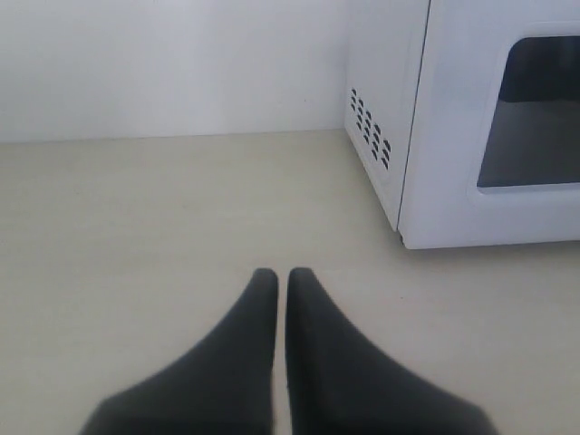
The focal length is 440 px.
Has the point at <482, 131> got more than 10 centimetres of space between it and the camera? yes
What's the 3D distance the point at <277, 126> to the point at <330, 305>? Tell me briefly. The estimated distance from the point at <330, 305> to the point at <277, 126> is 57.9 centimetres.
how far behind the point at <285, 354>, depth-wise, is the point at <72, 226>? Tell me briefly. Depth-wise, the point at <72, 226> exceeds the point at <285, 354> by 36.6 centimetres.
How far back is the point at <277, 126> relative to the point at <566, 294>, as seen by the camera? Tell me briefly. The point at <277, 126> is farther from the camera than the point at <566, 294> by 28.4 centimetres.
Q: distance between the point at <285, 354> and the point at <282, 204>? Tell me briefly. The Euclidean distance from the point at <285, 354> to the point at <282, 204> measures 39.1 centimetres.
